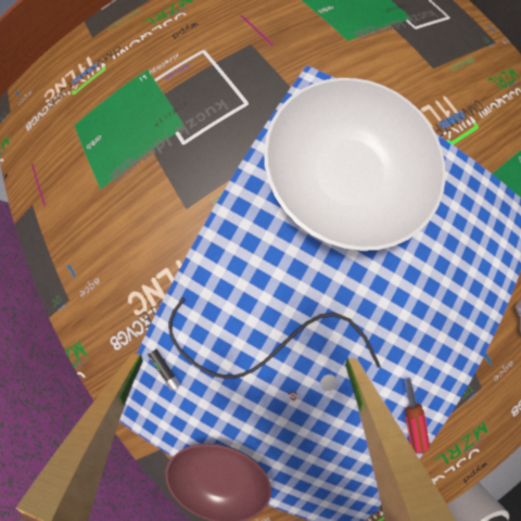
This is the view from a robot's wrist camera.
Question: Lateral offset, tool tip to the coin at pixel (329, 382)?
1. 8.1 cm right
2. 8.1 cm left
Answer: 1. 8.1 cm right

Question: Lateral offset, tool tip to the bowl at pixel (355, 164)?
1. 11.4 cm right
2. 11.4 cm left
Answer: 1. 11.4 cm right

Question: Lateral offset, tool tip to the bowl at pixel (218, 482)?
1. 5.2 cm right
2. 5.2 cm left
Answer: 2. 5.2 cm left

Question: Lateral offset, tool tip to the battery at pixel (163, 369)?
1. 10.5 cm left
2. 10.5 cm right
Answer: 1. 10.5 cm left

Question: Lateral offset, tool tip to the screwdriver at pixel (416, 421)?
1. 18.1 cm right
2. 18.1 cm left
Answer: 1. 18.1 cm right

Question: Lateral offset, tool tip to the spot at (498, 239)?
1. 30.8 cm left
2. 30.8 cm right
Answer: 2. 30.8 cm right

